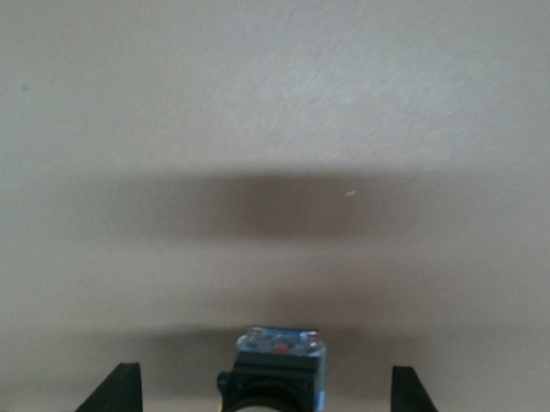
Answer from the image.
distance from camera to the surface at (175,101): 0.183 meters
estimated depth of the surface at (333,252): 0.183 meters
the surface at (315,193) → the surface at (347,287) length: 0.043 meters
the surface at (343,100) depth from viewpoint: 0.175 meters
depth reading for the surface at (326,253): 0.184 meters
